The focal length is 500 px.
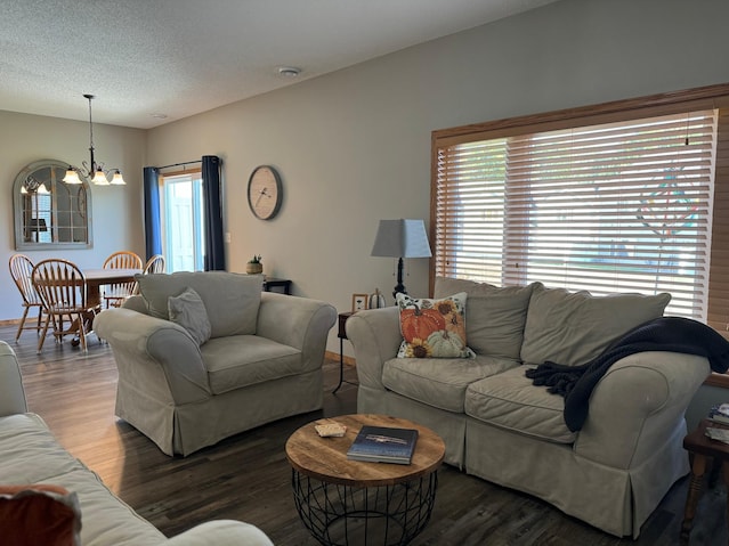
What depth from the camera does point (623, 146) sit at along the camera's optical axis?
287cm

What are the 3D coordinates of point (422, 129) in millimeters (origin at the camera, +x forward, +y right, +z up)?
(3832, 442, 1093)

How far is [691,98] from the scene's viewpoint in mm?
2597

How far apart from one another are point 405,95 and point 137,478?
315 cm

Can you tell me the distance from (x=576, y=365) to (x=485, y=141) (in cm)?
168

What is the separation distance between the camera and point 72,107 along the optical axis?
5.90 m

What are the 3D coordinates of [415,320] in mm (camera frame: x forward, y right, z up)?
(2912, 297, -277)

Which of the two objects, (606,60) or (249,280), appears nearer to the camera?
(606,60)

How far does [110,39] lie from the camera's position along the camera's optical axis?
367 centimetres

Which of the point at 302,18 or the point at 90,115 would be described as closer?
the point at 302,18

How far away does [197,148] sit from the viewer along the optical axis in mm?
6258

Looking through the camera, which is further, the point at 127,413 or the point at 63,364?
the point at 63,364

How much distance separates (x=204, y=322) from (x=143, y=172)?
16.1ft

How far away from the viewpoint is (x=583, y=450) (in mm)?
2094

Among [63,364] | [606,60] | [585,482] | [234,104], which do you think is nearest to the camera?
[585,482]

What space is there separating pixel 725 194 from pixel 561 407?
4.66 ft

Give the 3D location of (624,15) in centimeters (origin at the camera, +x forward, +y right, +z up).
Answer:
(281, 145, 144)

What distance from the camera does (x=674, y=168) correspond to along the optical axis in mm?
2699

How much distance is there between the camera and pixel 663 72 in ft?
8.84

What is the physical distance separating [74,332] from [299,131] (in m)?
3.06

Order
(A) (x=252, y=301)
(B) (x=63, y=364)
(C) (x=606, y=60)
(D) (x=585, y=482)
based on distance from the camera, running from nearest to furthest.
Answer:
(D) (x=585, y=482) → (C) (x=606, y=60) → (A) (x=252, y=301) → (B) (x=63, y=364)

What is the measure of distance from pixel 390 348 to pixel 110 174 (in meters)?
5.72

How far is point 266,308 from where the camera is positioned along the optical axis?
3.53m
